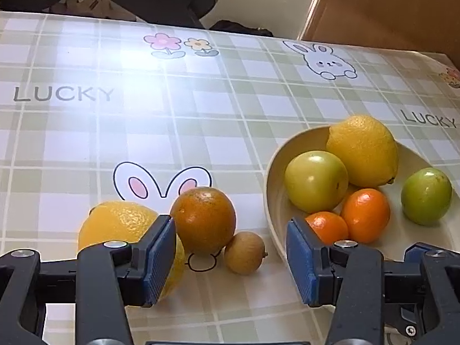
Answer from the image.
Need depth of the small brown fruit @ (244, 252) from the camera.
Looks like 25.3 cm.

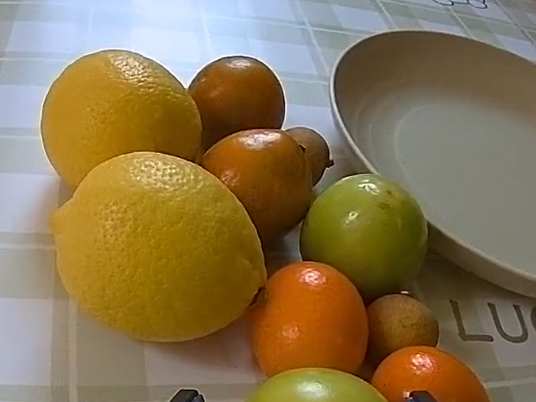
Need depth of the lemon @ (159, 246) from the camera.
Looks like 17.5 cm.

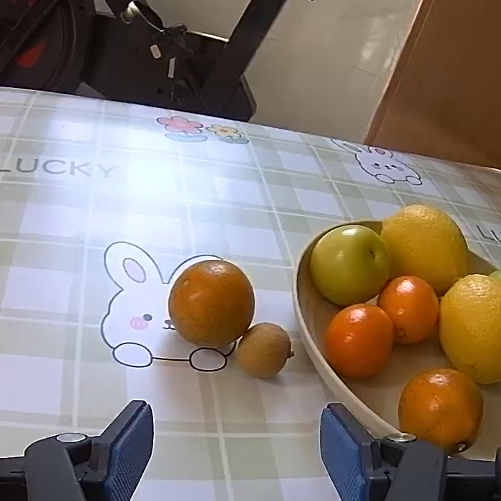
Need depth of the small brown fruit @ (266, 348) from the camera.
Looks like 25.3 cm.

